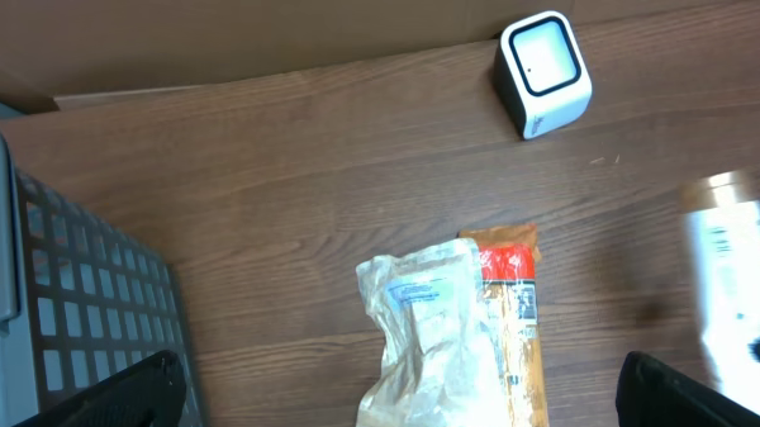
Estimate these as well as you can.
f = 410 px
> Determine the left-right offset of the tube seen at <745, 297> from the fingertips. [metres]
Right: 0.279 metres
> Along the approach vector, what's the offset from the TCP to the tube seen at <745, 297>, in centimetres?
19.7 centimetres
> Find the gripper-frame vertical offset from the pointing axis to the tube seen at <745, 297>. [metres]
Down: 0.118 metres
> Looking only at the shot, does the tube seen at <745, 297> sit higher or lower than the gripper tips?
Higher
